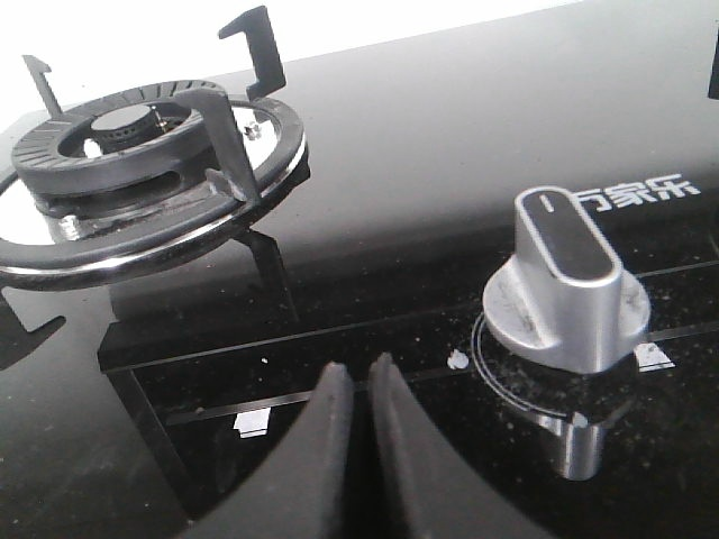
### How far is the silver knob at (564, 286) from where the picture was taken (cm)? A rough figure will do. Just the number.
12

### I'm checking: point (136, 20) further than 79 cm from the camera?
no

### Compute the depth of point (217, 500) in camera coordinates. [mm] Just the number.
139

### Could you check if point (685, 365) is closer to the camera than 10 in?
yes

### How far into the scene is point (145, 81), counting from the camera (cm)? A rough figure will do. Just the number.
60

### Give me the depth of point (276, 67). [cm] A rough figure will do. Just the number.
36

